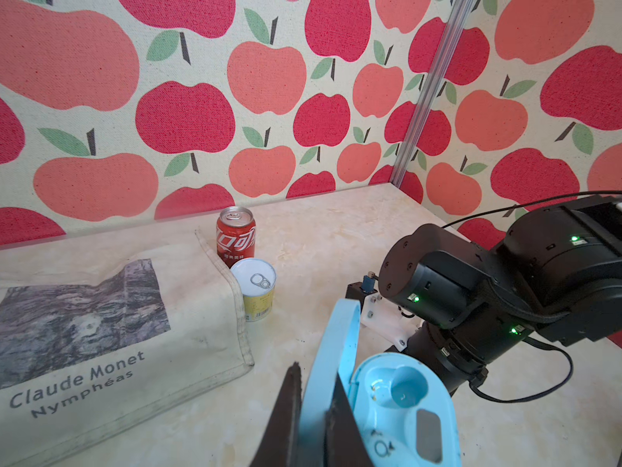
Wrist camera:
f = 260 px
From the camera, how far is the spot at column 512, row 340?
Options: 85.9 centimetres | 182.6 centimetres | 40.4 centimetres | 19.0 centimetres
19.0 centimetres
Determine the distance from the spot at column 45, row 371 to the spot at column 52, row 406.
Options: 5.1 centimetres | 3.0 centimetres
3.0 centimetres
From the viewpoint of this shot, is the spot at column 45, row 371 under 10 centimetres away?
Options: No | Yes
No
